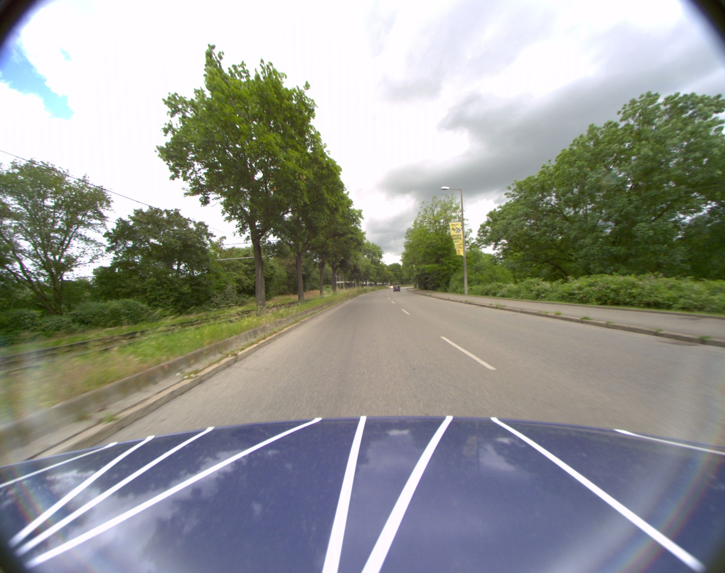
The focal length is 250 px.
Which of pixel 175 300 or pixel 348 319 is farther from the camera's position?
pixel 175 300

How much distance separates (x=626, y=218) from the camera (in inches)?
727

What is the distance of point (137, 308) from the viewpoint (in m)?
21.1

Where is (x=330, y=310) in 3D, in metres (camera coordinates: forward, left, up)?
(18.42, 2.44, -1.56)

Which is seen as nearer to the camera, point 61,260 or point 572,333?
point 572,333

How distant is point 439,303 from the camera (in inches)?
804

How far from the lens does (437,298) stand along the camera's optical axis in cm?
2725

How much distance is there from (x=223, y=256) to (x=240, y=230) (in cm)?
3279

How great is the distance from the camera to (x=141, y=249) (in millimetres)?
28038

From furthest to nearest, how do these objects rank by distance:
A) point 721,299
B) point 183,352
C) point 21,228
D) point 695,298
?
point 21,228, point 695,298, point 721,299, point 183,352

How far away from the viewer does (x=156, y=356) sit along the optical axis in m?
4.67

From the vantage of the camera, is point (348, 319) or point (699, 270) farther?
point (699, 270)

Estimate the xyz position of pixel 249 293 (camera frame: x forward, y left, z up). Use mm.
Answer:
(43595, 19654, -613)

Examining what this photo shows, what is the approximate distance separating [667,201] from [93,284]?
44882mm

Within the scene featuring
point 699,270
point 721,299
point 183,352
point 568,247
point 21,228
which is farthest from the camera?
point 568,247

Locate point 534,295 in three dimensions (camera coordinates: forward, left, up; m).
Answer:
(16.39, -10.98, -0.42)

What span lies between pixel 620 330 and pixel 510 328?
2.70 m

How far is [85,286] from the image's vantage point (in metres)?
22.2

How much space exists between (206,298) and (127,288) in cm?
748

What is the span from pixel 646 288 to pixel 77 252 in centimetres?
3753

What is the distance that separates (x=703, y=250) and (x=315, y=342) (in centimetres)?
2698

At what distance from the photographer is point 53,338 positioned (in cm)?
1542

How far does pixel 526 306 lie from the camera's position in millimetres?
13566
